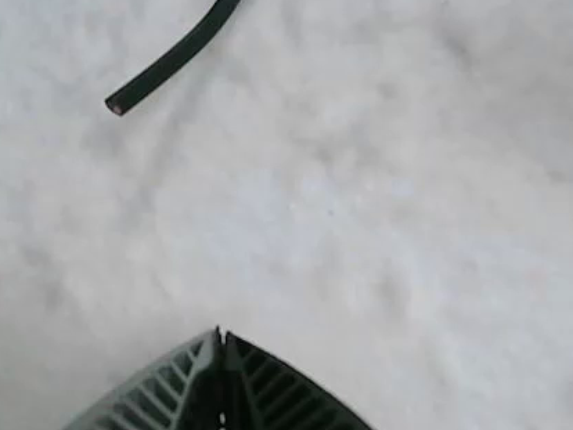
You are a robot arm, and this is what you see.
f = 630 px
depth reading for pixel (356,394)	0.126 m
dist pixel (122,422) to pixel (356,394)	0.050 m
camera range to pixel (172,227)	0.137 m
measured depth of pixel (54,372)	0.138 m
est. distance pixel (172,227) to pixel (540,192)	0.075 m
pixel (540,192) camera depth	0.125 m
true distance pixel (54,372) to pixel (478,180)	0.099 m
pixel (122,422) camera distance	0.094 m
